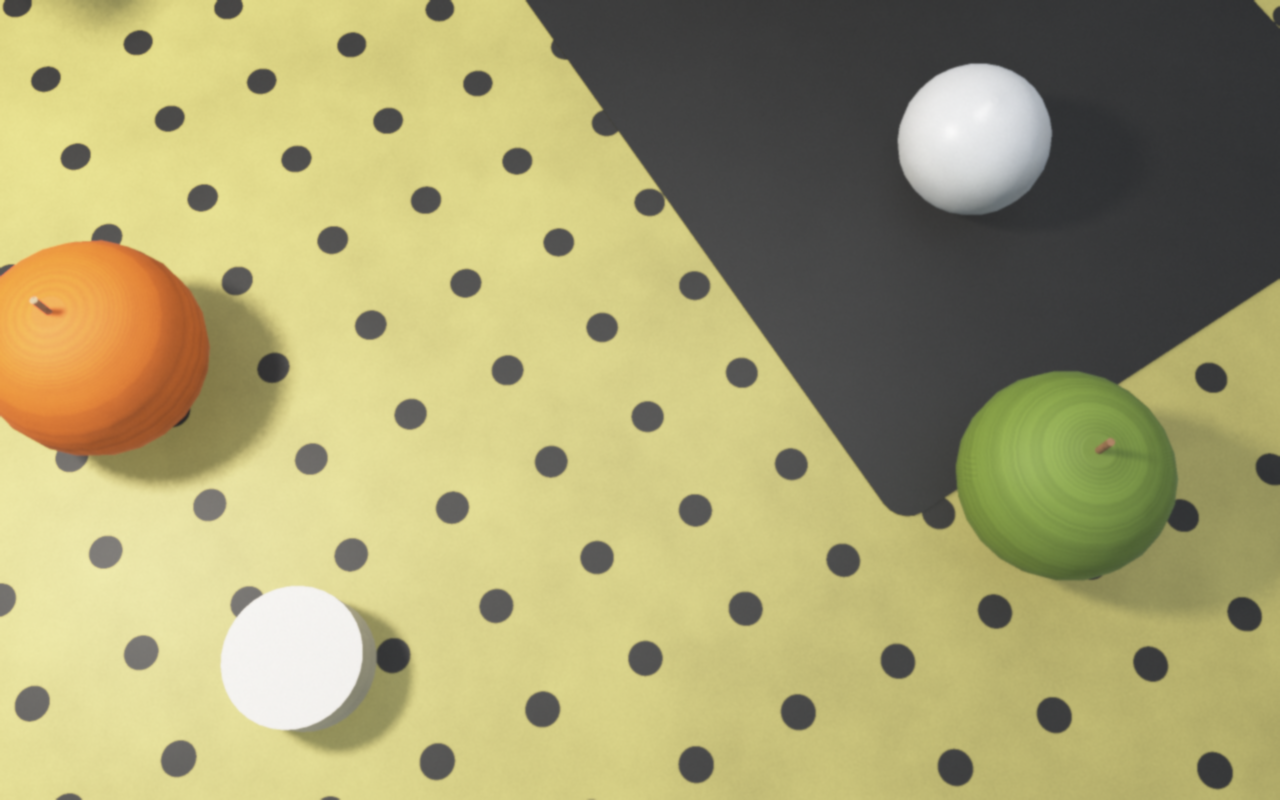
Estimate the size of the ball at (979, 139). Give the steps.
Real size: about 5.5 cm
Edges: (898, 139), (1050, 139)
Size in the image = 1050 - 898 = 152 px
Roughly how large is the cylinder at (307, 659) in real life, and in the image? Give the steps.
Real size: about 5.1 cm
Edges: (223, 648), (375, 669)
Size in the image = sqrt((375 - 223)^2 + (669 - 648)^2) = 153 px
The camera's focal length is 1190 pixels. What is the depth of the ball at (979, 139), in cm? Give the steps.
Distance = focal length * real size / size in the image = 1190 * 5.5 / 152 = 43.1 cm
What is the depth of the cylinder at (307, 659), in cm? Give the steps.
Distance = focal length * real size / size in the image = 1190 * 5.1 / 153 = 39.7 cm
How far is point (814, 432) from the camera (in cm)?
45.2
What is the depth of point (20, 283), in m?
0.397
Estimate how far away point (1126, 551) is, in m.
0.387
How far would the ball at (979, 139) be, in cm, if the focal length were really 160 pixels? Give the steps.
Distance = focal length * real size / size in the image = 160 * 5.5 / 152 = 5.8 cm
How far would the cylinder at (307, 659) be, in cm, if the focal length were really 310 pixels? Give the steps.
Distance = focal length * real size / size in the image = 310 * 5.1 / 153 = 10.3 cm
